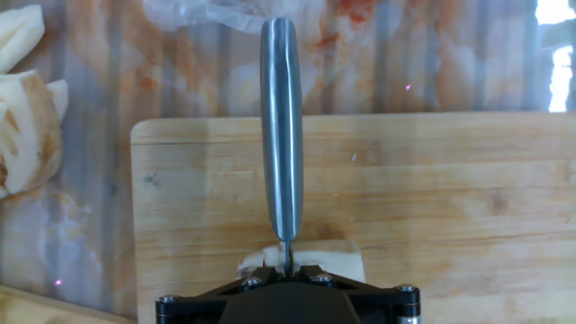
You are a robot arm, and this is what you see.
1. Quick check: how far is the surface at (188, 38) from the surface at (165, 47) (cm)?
1.9cm
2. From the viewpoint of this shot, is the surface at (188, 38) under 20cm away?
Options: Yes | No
No
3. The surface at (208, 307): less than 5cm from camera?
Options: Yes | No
No
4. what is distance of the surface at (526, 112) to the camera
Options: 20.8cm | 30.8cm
30.8cm
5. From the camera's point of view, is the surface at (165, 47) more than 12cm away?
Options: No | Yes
Yes
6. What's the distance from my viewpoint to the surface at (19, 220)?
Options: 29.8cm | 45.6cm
29.8cm
